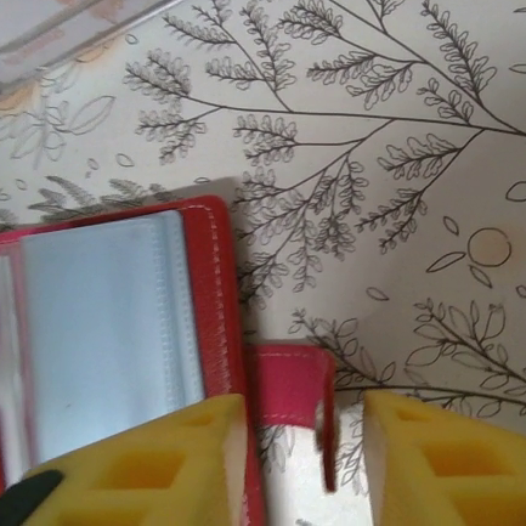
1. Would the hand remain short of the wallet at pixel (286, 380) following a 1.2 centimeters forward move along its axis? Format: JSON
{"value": true}
